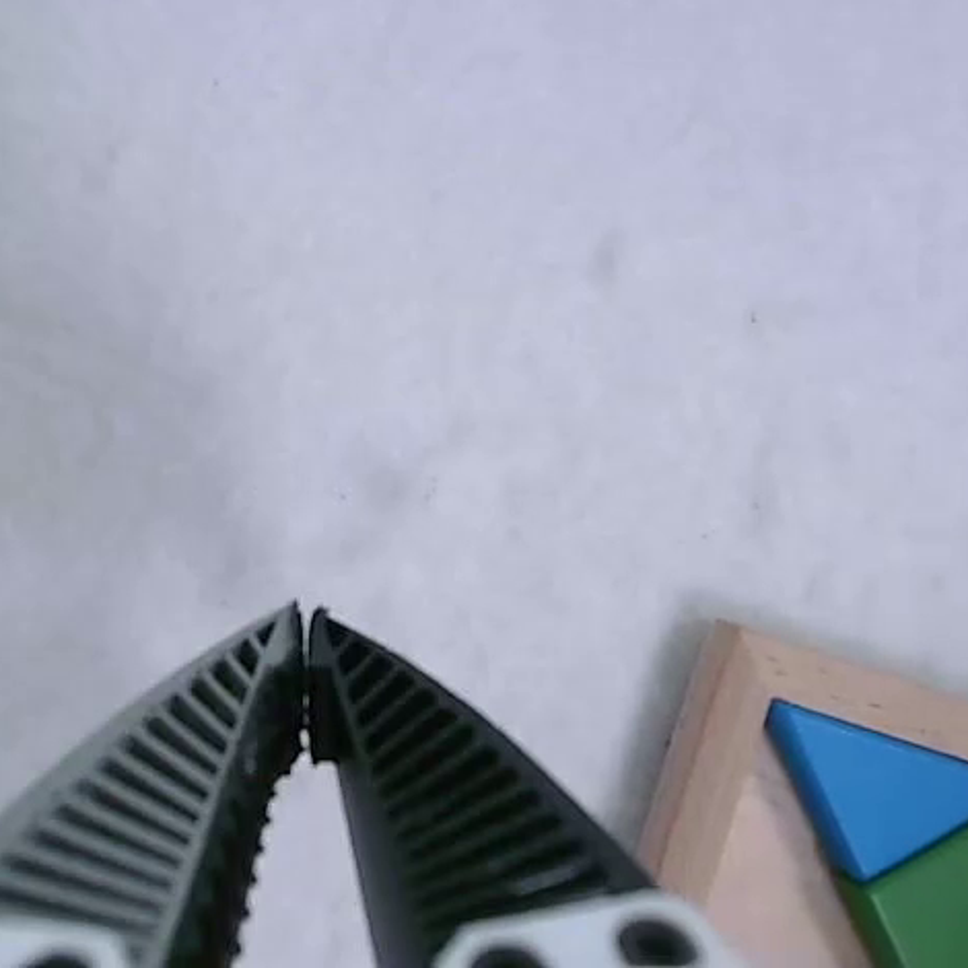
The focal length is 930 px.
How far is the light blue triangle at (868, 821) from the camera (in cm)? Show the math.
True span ≈ 2.3 cm
Edge pixels: (851, 876), (895, 741)
Span in pixels = √((895 - 851)² + (876 - 741)²) = 142 px
Depth = focal length × true span / span in pixels = 930 × 2.3 / 142 = 15.1 cm
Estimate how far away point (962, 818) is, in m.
0.154
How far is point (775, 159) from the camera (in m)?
0.162
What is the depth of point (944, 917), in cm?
15.3
